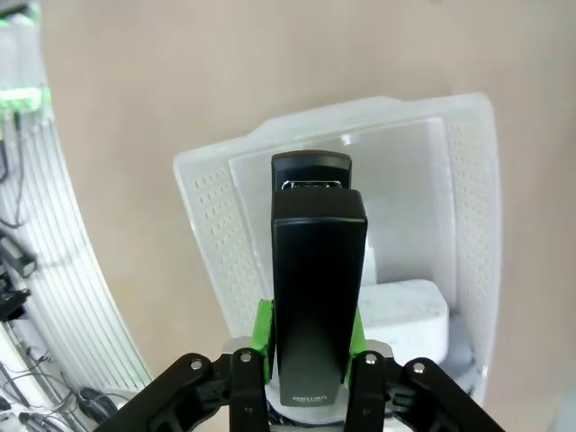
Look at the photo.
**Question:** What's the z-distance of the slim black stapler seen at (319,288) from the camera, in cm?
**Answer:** 9.6 cm

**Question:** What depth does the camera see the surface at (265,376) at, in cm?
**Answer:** 9.9 cm

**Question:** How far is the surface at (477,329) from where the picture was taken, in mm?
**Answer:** 238 mm

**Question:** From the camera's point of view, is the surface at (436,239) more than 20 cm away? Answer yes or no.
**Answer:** yes

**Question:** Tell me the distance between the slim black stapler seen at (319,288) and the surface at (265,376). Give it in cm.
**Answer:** 3.5 cm

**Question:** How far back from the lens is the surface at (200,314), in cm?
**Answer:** 34.1 cm

